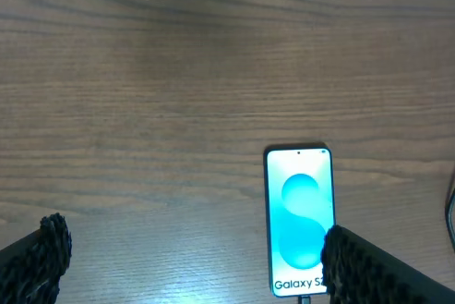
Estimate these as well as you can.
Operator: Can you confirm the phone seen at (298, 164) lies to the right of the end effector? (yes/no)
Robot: Yes
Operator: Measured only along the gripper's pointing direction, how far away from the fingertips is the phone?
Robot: 20.9 centimeters
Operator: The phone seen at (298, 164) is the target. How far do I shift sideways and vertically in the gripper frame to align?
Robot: Right by 11.1 centimeters / down by 9.6 centimeters
